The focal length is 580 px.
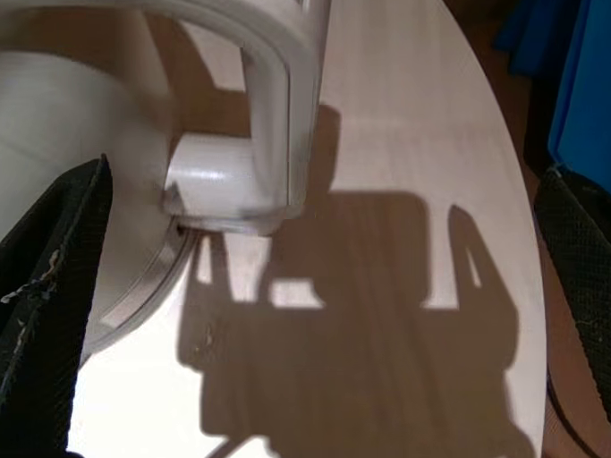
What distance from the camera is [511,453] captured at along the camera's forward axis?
0.218 metres

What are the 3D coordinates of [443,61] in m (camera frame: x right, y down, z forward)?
(0.061, -0.074, 0.253)

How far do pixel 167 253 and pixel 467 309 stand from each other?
0.387 ft

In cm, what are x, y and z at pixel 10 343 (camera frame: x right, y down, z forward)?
(-3.8, 1.5, 7.4)

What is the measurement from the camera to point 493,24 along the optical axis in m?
0.668

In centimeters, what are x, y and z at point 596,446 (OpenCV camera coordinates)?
(26.0, 19.5, 53.2)

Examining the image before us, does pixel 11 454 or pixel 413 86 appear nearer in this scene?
pixel 11 454

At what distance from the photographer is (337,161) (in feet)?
0.794

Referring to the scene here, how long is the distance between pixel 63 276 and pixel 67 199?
0.067ft

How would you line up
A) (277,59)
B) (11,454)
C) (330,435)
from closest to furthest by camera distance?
1. (11,454)
2. (277,59)
3. (330,435)

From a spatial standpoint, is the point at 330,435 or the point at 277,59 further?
the point at 330,435

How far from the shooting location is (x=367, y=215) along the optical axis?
0.779 feet

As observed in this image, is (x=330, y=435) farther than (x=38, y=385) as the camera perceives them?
Yes

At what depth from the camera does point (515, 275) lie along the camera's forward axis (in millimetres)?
233

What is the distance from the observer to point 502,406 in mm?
221

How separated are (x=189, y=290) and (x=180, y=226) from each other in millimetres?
26

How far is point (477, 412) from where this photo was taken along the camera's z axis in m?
0.220

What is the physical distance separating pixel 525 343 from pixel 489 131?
89 mm

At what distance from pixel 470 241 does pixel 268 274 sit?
0.082m

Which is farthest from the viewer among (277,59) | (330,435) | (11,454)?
(330,435)

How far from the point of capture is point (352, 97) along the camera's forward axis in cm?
24.9

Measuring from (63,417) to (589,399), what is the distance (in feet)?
1.831

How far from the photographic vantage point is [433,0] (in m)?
0.258
